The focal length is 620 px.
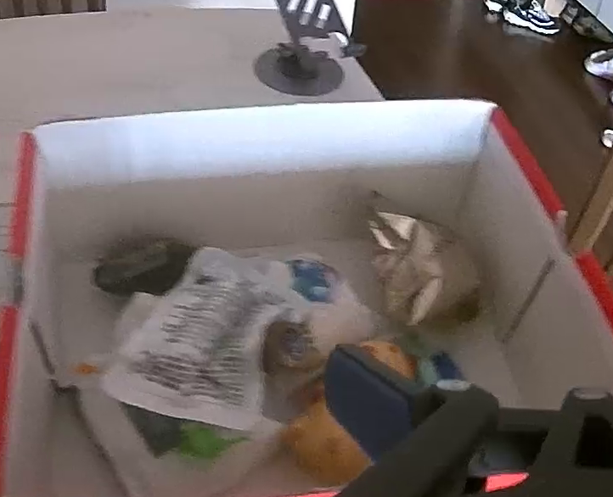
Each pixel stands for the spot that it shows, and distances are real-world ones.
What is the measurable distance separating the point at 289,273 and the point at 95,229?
12.2 cm

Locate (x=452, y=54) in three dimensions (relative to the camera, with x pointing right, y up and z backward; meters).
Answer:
(0.555, 0.678, -2.183)

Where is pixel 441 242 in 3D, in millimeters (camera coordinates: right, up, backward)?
(80, 3, -367)

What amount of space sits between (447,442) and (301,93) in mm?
496

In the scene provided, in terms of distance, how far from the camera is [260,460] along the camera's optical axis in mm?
304

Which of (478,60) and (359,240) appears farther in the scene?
(478,60)

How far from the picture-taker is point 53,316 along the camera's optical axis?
32.4 centimetres

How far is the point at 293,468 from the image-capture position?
12.23 inches

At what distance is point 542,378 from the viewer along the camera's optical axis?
13.36 inches

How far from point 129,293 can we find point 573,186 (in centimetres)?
169.7

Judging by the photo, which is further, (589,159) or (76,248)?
(589,159)

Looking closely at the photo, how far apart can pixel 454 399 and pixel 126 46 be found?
565 mm

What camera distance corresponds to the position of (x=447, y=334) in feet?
1.171

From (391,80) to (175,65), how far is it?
1547 millimetres

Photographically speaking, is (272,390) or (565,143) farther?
(565,143)

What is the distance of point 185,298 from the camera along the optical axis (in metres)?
0.310

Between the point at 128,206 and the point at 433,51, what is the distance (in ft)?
6.634

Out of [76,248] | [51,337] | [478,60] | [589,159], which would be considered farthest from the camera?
[478,60]

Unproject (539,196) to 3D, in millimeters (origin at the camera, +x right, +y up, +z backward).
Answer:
(130, 26, -332)

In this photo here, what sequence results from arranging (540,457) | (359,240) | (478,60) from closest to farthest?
1. (540,457)
2. (359,240)
3. (478,60)

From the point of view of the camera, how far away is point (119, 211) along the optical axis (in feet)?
1.200

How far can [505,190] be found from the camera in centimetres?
36.9

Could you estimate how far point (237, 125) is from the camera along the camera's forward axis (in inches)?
13.55
